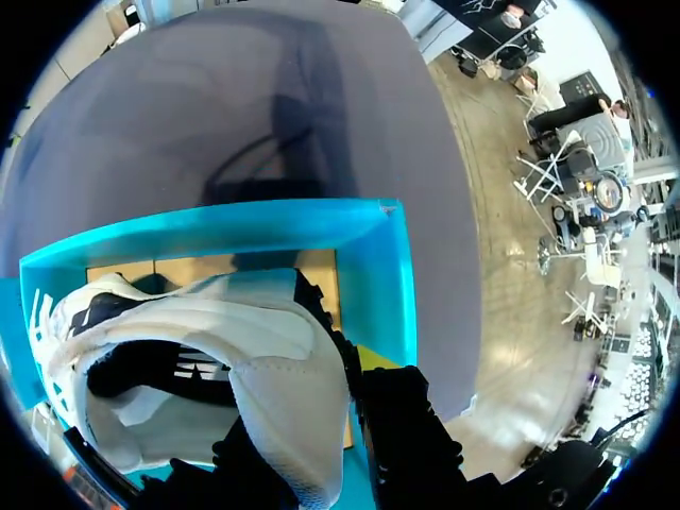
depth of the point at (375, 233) ~13.8cm
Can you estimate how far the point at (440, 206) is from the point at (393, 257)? ~22.1cm
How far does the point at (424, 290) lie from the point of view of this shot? ~27.8cm
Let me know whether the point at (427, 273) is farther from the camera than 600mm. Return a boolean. false
